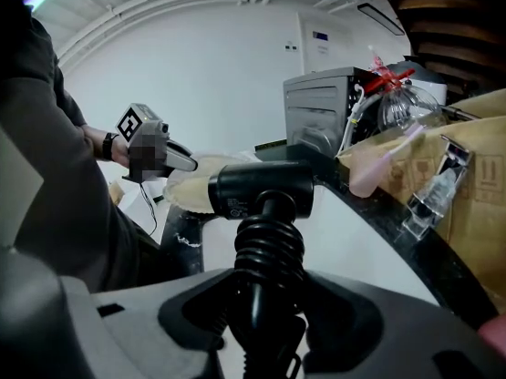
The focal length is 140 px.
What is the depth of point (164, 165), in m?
0.23
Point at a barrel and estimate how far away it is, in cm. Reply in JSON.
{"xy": [262, 189], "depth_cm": 13.5}
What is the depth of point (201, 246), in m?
0.22
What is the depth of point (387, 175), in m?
0.25
